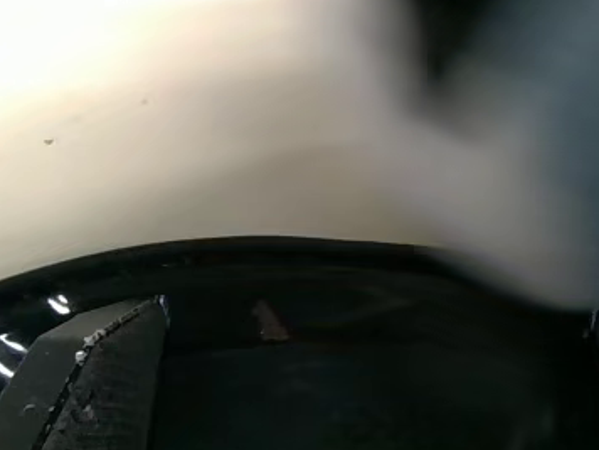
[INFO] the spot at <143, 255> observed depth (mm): 104
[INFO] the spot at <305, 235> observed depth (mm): 116
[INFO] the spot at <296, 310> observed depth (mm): 103
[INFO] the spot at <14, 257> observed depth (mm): 105
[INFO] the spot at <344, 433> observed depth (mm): 94
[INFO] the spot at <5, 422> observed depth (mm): 63
